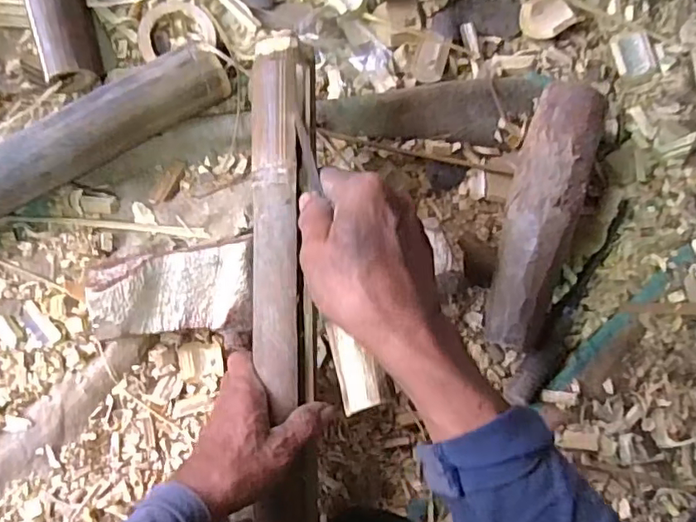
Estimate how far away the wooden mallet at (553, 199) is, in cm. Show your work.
Edges: (580, 81), (505, 349)
Actual size ~ 26.8 cm
Apparent size = sqrt((580 - 505)**2 + (349 - 81)**2) = 278 px
Focal length ~ 580 px
Depth = focal length * actual size / apparent size = 580 * 26.8 / 278 = 55.9 cm
